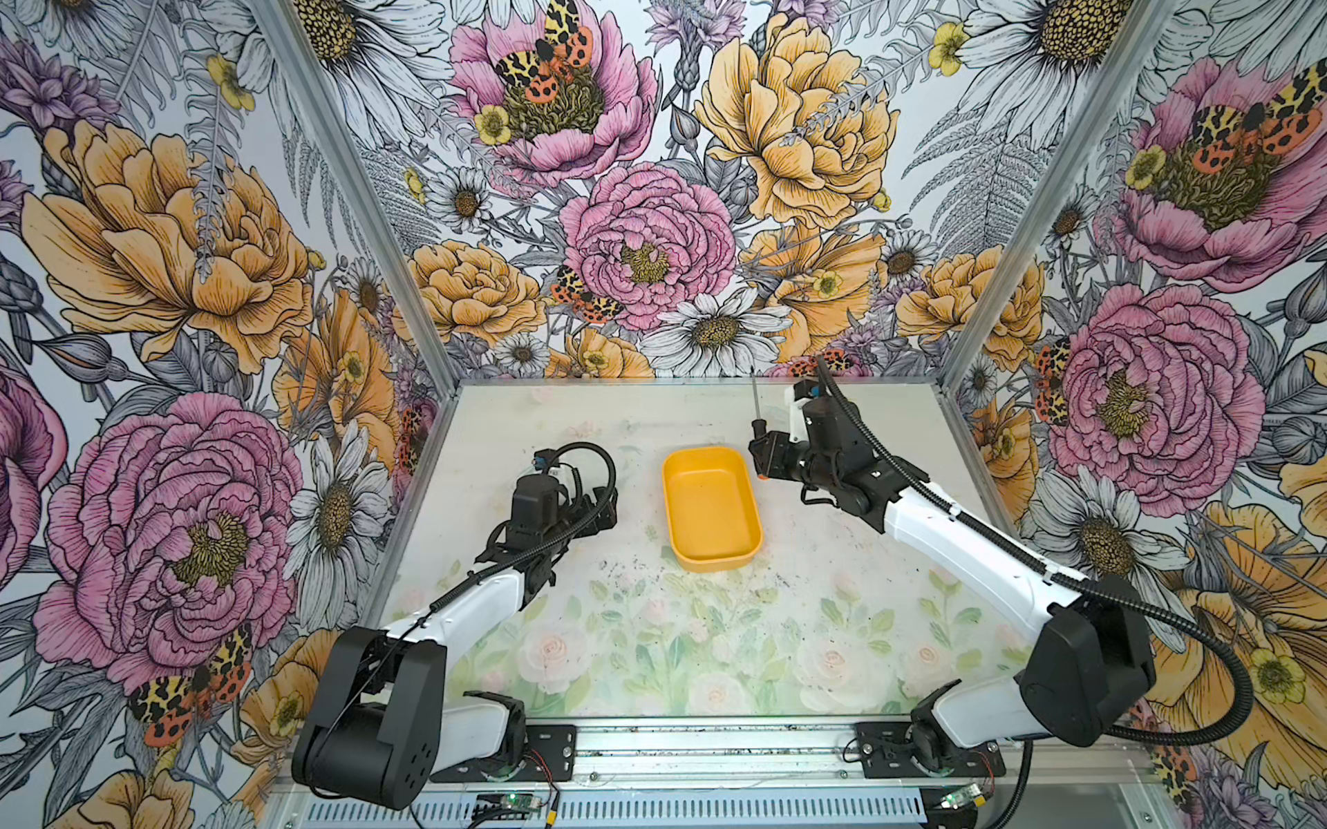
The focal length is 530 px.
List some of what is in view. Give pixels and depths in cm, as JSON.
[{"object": "yellow plastic bin", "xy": [712, 512], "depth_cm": 99.7}]
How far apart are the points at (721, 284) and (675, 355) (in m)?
0.213
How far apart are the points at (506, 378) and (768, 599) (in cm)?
80.4
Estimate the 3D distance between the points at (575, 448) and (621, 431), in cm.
38.1
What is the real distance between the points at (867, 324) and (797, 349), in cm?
15.9
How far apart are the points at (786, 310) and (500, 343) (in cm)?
64.7
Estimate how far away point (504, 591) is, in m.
0.598
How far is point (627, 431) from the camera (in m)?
1.152
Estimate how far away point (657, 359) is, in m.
1.238
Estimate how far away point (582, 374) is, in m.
1.272
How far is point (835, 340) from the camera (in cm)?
119.7
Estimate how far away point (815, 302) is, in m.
1.115
